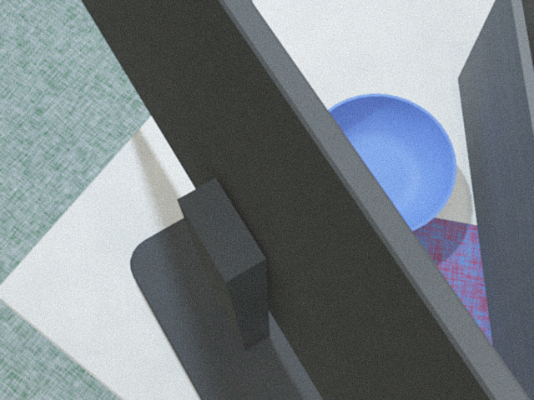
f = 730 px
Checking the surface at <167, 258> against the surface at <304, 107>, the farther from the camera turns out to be the surface at <167, 258>.
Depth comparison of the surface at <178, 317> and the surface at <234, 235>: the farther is the surface at <178, 317>.
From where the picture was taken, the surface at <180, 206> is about 0.409m away.
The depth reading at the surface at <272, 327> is 0.654m.
